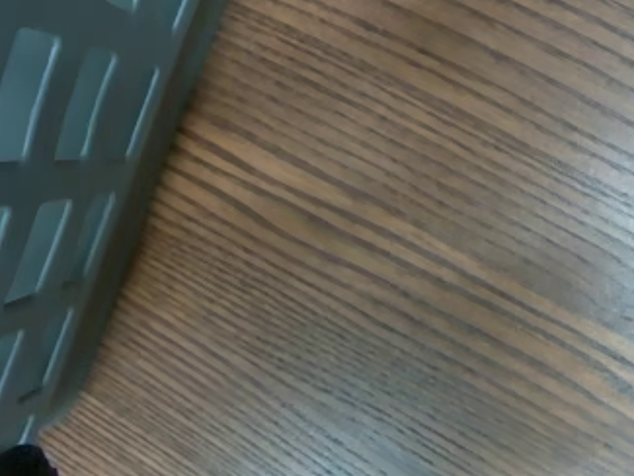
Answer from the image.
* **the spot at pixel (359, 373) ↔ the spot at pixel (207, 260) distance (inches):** 2.7
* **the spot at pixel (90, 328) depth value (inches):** 9.4
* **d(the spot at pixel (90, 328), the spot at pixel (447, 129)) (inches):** 5.7
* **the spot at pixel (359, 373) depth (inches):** 8.6
